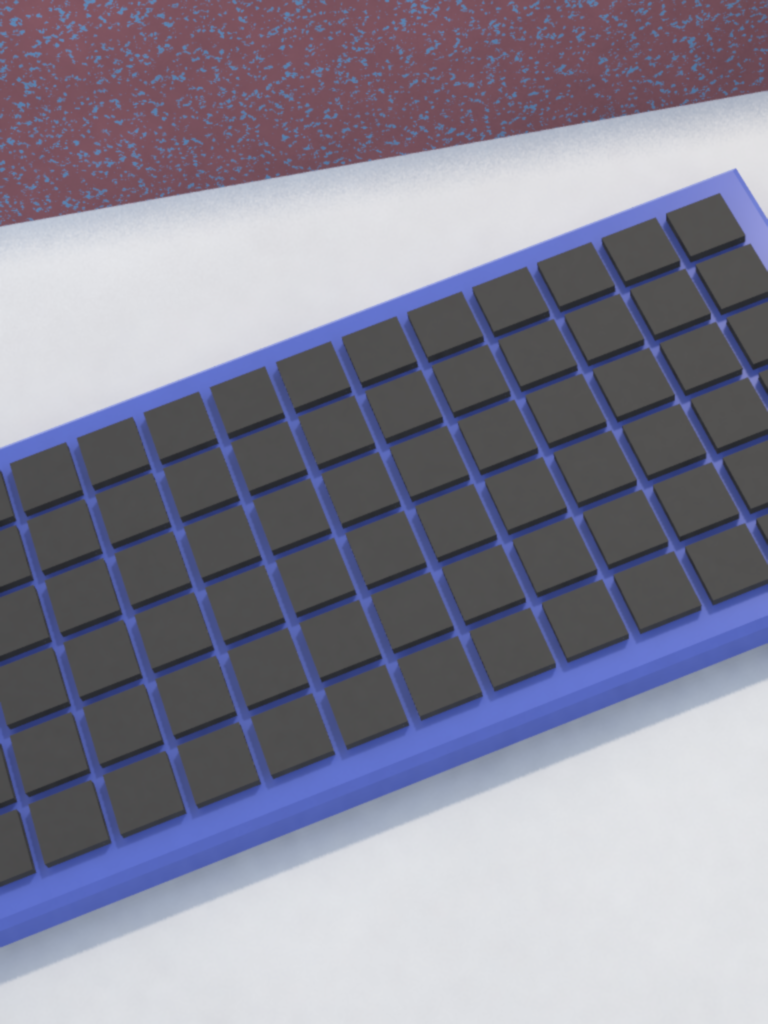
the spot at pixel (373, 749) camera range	42 cm
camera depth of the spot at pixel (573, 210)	51 cm
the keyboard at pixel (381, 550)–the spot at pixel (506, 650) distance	4 cm
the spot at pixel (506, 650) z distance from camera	43 cm
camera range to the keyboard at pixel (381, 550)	44 cm
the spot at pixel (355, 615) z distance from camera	44 cm
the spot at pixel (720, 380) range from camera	46 cm
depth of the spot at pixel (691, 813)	42 cm
